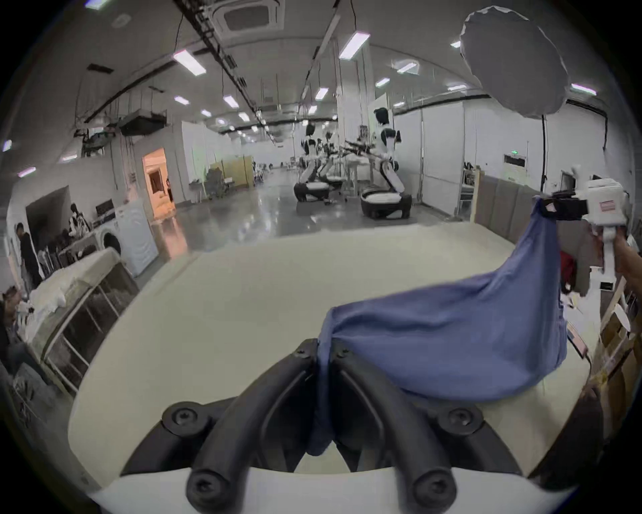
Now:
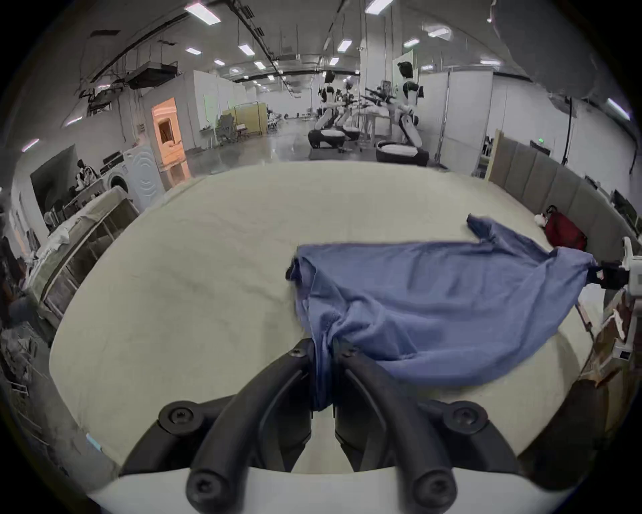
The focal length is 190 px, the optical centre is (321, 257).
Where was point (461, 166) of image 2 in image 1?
[444, 204]
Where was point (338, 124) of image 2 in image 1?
[322, 174]
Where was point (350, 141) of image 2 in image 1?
[334, 190]
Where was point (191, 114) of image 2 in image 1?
[180, 167]
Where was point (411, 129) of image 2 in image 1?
[392, 175]
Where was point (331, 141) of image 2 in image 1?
[317, 193]
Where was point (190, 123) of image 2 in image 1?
[179, 176]
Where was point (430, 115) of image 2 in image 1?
[408, 155]
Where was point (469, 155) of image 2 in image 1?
[450, 190]
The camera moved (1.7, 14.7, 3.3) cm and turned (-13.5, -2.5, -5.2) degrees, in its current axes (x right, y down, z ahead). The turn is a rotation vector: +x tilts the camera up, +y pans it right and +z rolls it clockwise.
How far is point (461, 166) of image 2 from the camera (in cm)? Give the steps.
In image 1: (444, 204)
Lens distortion: too large to triangulate
Depth ≈ 216.4 cm
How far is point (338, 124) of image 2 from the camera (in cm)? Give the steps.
In image 1: (322, 174)
Lens distortion: too large to triangulate
Depth ≈ 392.2 cm
